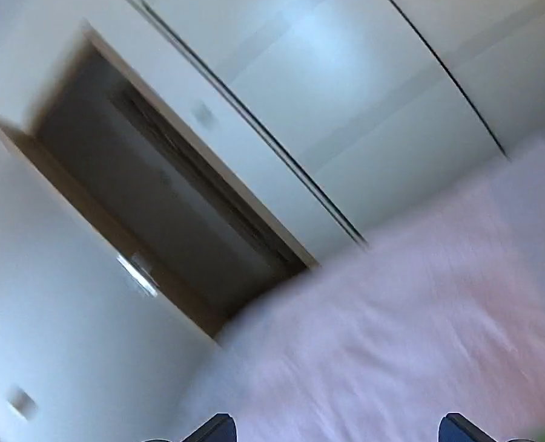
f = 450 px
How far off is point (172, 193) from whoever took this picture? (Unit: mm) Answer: 2913mm.
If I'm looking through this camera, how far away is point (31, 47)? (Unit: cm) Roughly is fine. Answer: 201cm.
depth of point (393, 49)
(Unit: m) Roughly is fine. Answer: 1.73m.
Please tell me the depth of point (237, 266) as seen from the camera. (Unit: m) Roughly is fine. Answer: 3.07m.
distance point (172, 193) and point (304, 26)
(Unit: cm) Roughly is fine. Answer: 149cm.
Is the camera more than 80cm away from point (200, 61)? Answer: Yep.
